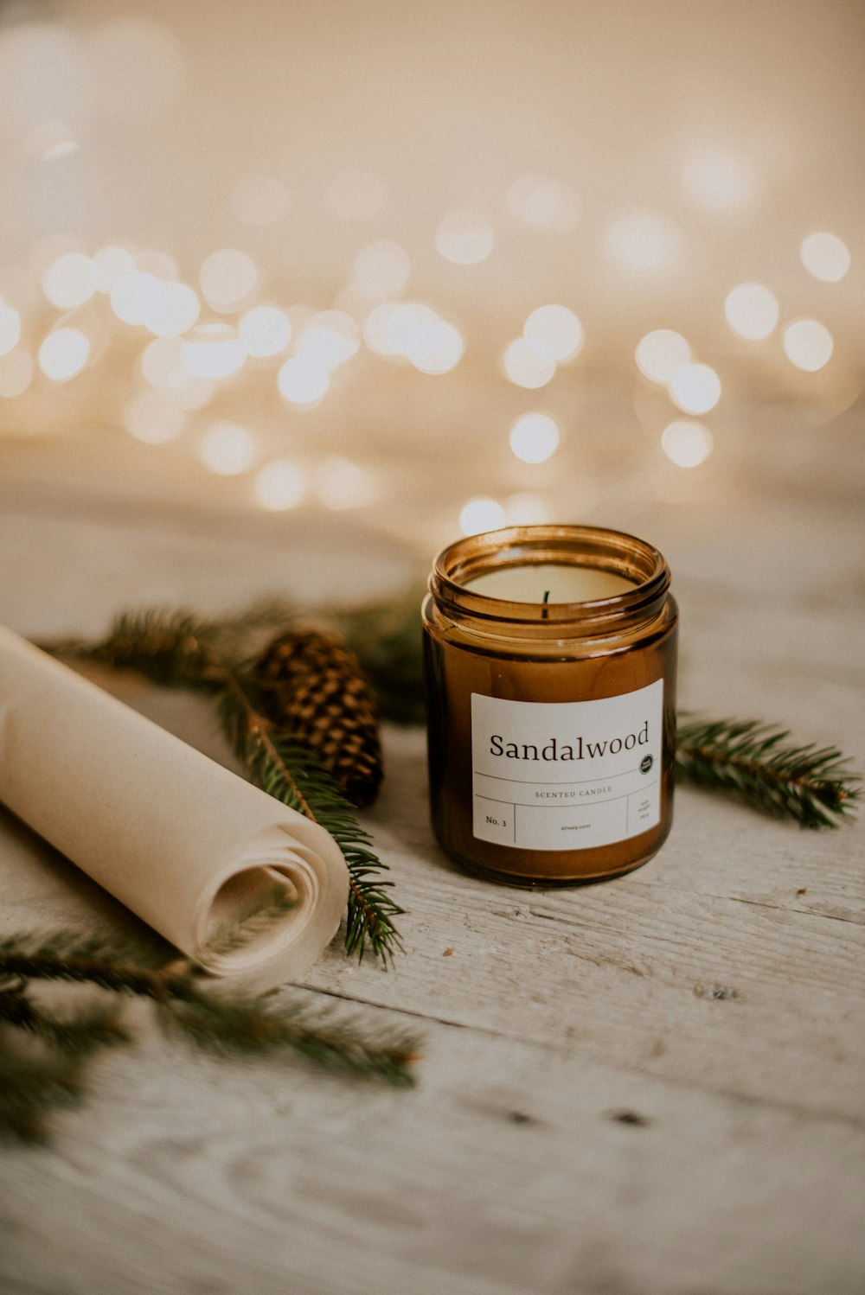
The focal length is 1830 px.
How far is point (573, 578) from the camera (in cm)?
54.3
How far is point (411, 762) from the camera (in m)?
0.614
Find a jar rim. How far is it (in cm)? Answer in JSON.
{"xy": [554, 553], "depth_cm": 55.3}
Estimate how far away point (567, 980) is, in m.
0.500
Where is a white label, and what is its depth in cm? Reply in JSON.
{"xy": [566, 769], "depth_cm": 50.3}
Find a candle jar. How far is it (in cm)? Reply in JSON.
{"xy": [550, 702], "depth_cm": 49.8}
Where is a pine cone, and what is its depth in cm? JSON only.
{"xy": [323, 707], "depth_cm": 56.9}
